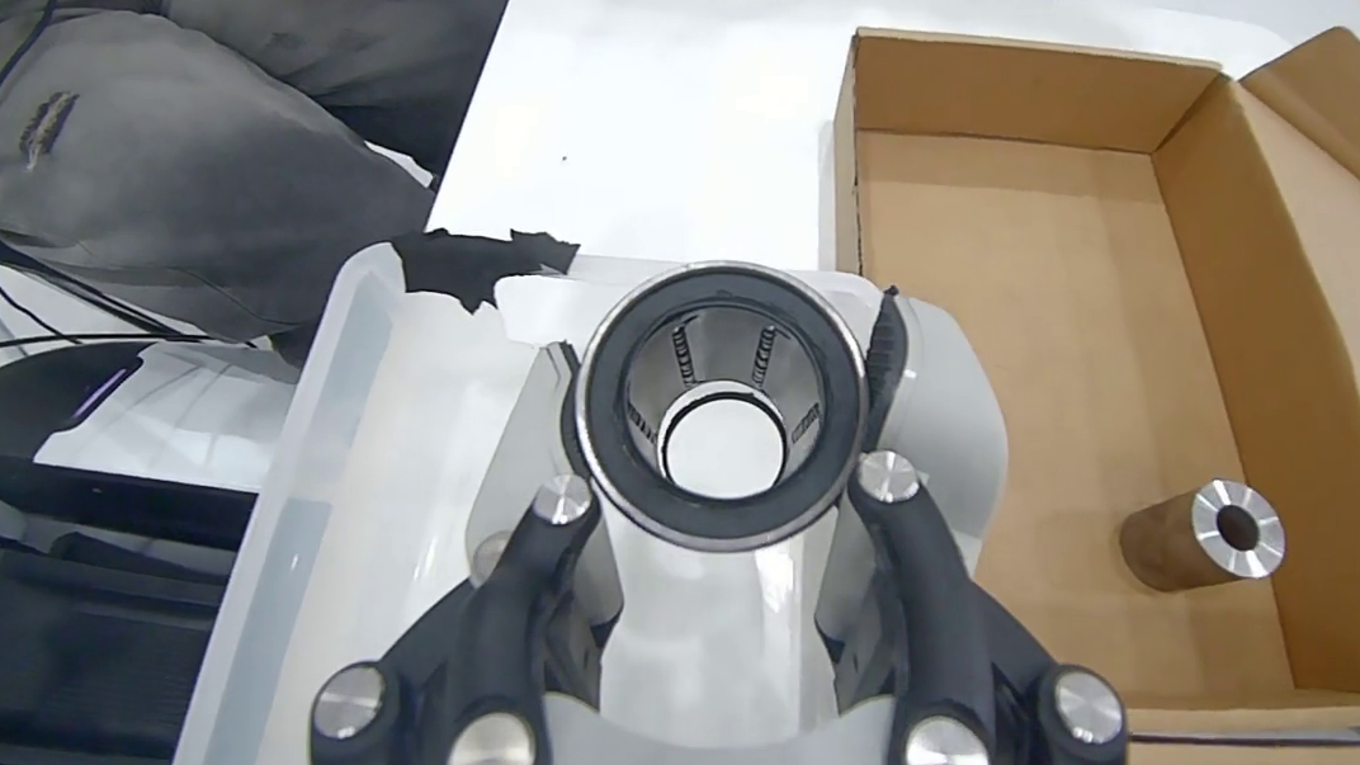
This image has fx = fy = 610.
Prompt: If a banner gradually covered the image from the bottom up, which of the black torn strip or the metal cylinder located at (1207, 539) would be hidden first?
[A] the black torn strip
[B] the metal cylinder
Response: [B]

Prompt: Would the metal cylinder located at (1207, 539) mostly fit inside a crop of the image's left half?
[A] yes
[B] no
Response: [B]

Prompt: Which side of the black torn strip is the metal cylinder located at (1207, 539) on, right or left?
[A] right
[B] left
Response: [A]

